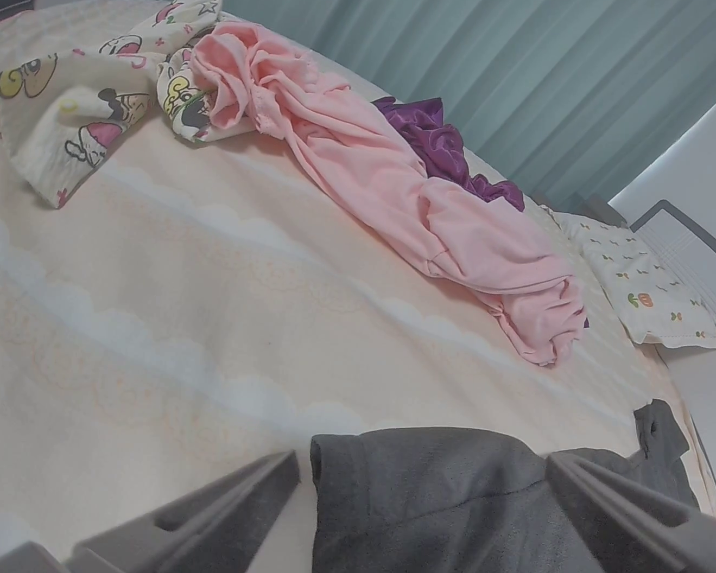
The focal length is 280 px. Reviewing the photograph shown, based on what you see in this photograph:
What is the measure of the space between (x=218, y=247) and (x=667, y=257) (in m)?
1.323

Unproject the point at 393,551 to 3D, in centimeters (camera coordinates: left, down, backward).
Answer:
(-0.7, 8.4, -6.6)

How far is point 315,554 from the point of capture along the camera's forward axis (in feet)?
0.211

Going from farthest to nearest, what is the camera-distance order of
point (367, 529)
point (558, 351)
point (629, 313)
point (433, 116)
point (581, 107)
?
1. point (581, 107)
2. point (629, 313)
3. point (433, 116)
4. point (558, 351)
5. point (367, 529)

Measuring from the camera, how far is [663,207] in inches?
29.95

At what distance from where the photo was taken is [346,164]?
218 millimetres

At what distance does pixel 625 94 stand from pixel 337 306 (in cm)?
165.0

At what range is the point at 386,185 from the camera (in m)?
0.218

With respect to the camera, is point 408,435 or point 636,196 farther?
point 636,196

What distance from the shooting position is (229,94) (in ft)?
0.548

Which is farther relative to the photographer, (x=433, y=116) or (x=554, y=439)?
(x=433, y=116)

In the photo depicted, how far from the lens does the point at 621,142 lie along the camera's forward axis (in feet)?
3.100

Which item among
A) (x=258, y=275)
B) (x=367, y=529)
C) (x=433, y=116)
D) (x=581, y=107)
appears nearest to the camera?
(x=367, y=529)

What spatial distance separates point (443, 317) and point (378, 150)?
151mm

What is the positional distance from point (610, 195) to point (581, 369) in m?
1.522

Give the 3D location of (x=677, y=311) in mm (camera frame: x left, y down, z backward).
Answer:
(-836, 36, -446)

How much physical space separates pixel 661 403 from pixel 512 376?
1.213 ft

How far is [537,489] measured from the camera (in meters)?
0.098

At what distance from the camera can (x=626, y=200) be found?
1.004m

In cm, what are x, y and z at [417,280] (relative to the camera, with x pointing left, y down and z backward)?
(-4.0, -0.4, -19.0)

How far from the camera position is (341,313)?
0.139 m

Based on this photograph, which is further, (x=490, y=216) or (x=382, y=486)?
(x=490, y=216)

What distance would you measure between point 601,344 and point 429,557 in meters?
0.444
